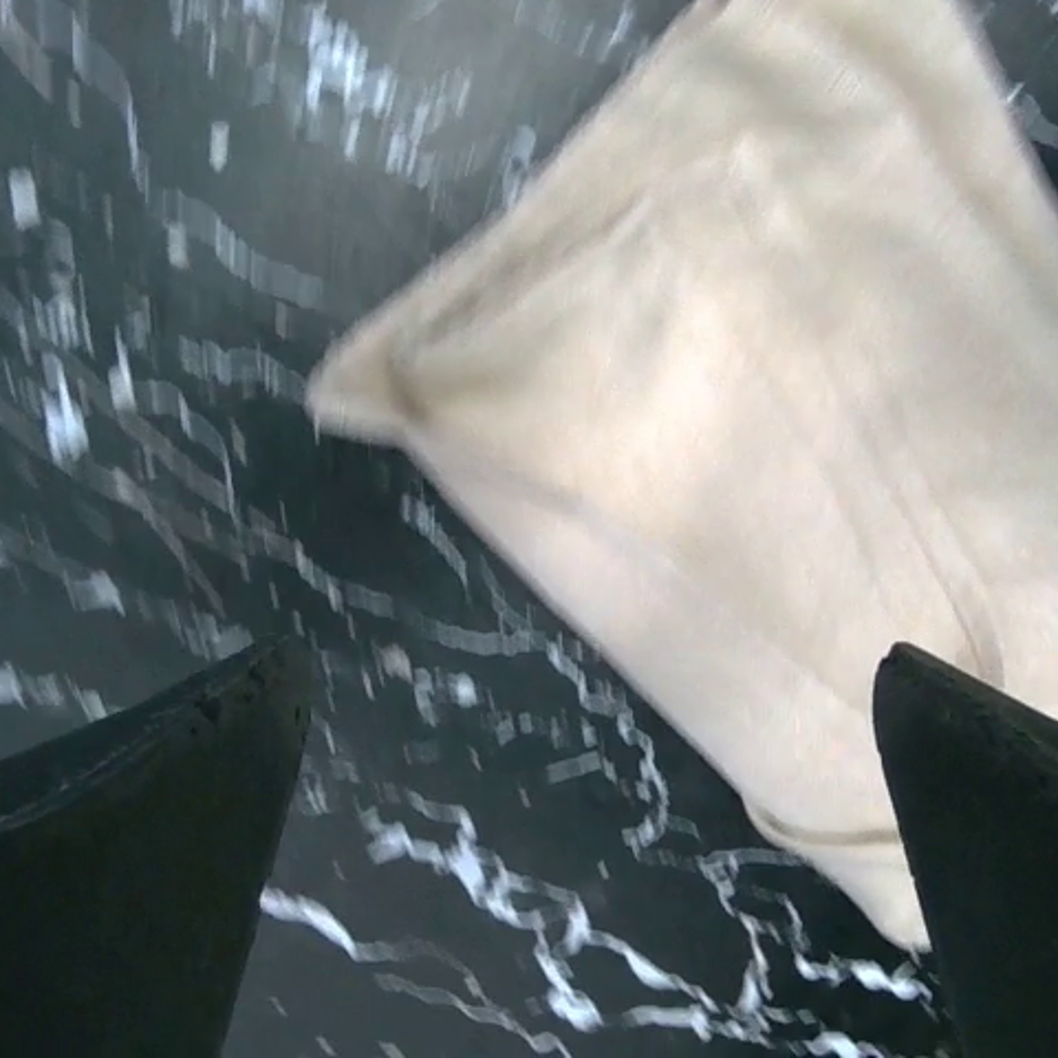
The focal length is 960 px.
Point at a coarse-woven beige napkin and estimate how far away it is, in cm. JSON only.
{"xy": [759, 384], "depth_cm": 26.5}
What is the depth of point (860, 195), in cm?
25.7
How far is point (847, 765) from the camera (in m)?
0.295
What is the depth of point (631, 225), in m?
0.257
